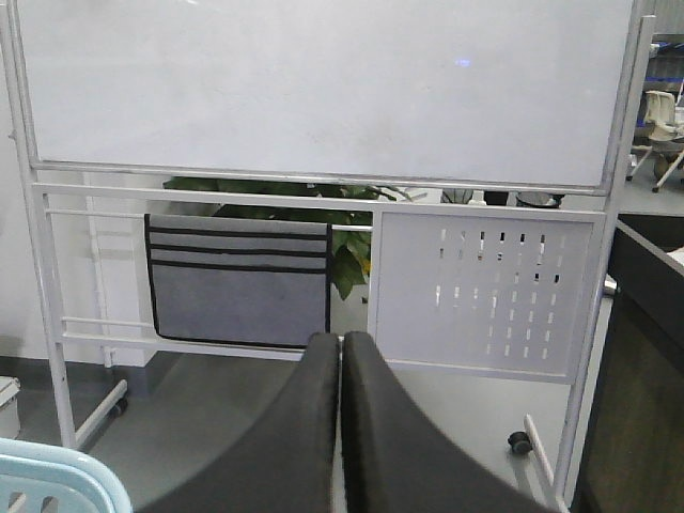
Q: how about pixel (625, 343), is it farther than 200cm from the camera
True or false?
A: false
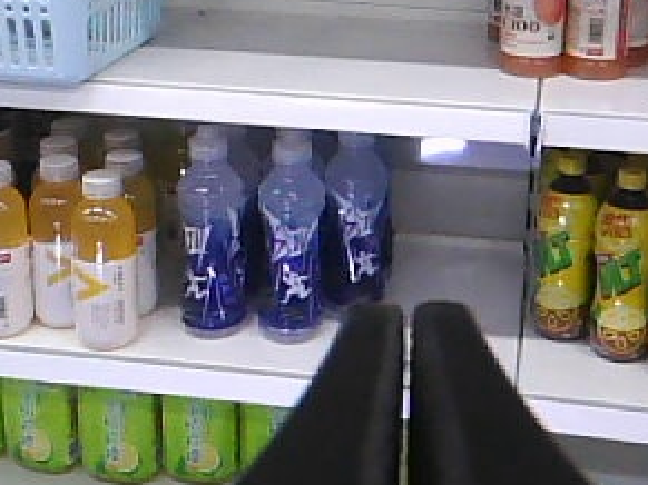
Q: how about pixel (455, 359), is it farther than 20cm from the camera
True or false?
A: false
